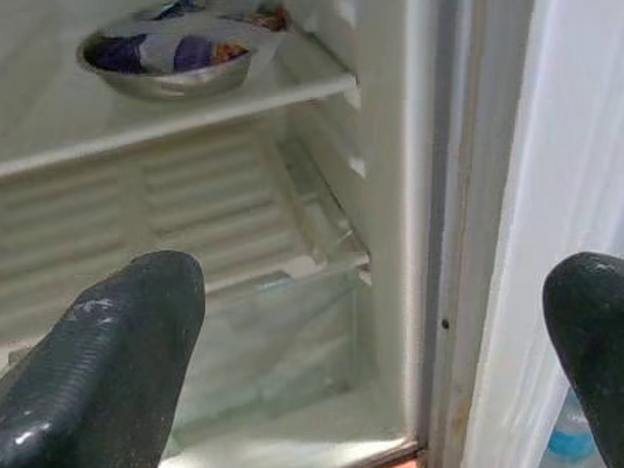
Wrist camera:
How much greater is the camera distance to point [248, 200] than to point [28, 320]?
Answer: 7.6 cm
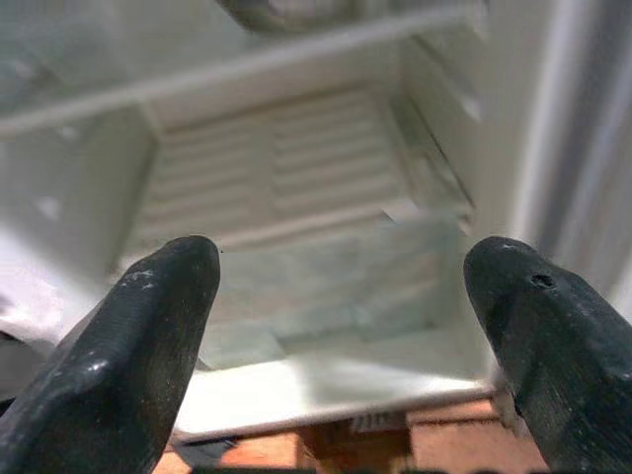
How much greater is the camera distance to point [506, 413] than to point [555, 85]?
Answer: 27.8 cm
